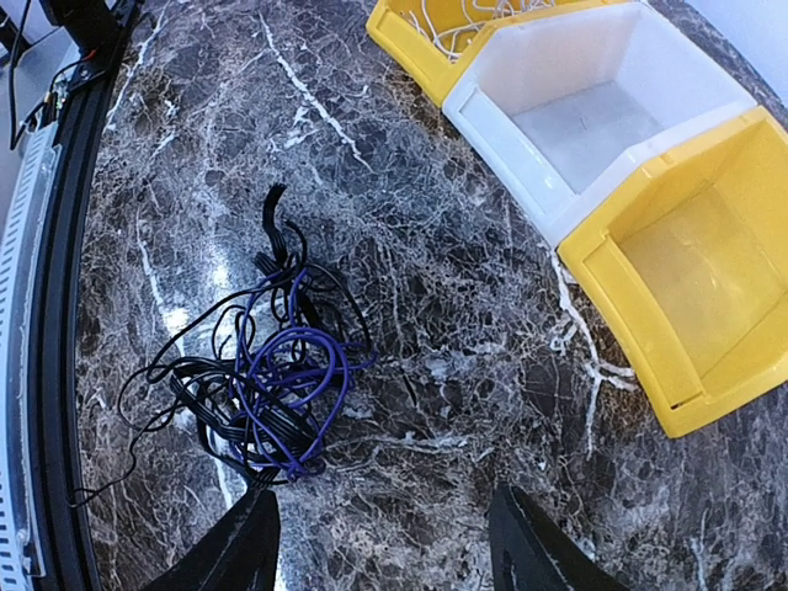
Prompt: Do your fingertips sit left of the white bin located at column 570, row 99?
A. No B. Yes
Response: B

Prompt: With respect to the picture, does the yellow bin located at column 680, row 259 head down or up to reach the white bin located at column 570, row 99?
A. down B. up
Response: B

Prompt: Tell me if the yellow bin located at column 680, row 259 is on the right or left side of the gripper as shown in the photo.
A. right B. left
Response: A

